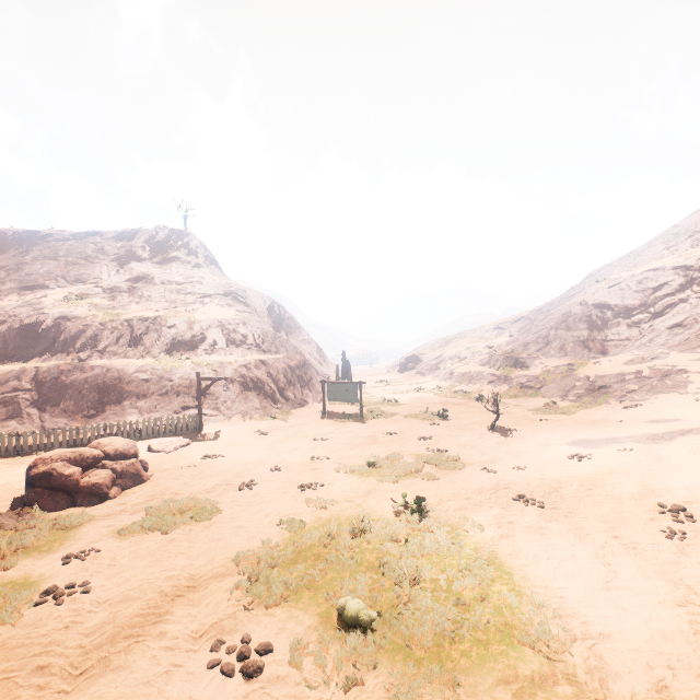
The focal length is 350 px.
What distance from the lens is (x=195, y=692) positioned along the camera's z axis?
4211mm

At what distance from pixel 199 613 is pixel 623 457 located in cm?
1272

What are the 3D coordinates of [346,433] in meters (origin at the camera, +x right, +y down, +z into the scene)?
(-0.19, 4.08, 17.08)

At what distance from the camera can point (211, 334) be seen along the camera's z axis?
25.6 metres

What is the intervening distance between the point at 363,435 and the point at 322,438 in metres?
2.01

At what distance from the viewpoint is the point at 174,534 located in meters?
7.84

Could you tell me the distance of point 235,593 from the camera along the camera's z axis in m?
5.89

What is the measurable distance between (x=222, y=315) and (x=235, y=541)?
77.1 ft

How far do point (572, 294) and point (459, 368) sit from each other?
18.7 metres

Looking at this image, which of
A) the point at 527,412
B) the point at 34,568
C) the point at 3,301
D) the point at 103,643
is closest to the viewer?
the point at 103,643

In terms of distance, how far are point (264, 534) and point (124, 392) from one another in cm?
1536

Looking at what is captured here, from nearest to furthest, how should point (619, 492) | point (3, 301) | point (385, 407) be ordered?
point (619, 492) < point (385, 407) < point (3, 301)

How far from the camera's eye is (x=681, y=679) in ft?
13.7

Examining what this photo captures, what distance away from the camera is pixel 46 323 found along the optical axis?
81.1ft

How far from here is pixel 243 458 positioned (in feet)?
43.8

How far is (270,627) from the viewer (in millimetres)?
5172

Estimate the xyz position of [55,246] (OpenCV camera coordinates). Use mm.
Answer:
(-33609, -11785, 39906)

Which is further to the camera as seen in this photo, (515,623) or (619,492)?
(619,492)

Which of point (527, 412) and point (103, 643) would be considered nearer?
point (103, 643)

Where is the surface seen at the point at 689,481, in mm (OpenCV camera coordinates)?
(9036, 3507, 9312)

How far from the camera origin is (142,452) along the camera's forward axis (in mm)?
14898

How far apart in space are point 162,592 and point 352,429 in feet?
41.0

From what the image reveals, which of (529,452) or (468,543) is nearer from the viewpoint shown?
(468,543)
